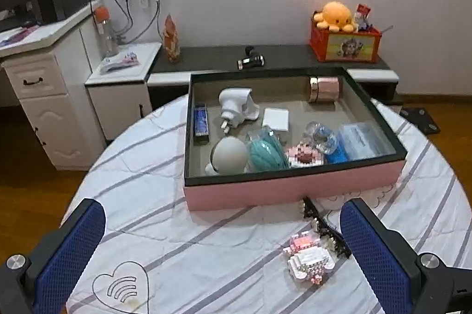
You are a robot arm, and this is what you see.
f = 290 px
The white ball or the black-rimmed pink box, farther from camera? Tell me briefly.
The black-rimmed pink box is the farther one.
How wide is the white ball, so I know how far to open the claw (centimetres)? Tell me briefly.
4.1cm or so.
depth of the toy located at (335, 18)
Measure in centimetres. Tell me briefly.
117.3cm, roughly.
